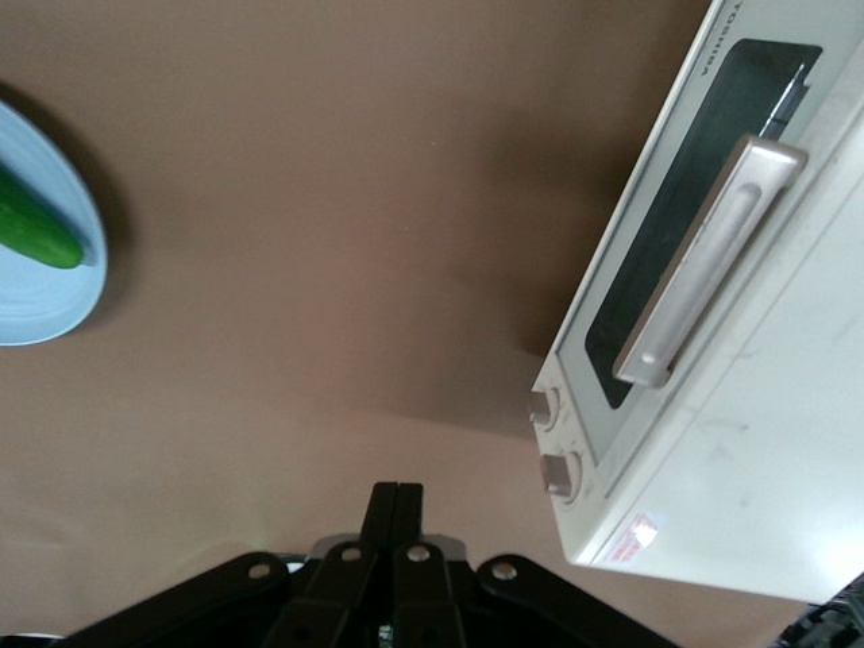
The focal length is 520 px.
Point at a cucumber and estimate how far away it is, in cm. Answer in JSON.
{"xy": [34, 227], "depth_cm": 38.8}
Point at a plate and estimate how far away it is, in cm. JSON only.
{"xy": [42, 290], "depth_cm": 44.3}
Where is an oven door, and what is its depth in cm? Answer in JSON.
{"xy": [645, 257], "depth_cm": 34.4}
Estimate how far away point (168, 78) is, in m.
0.368
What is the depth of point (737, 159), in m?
0.225
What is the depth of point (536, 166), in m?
0.410
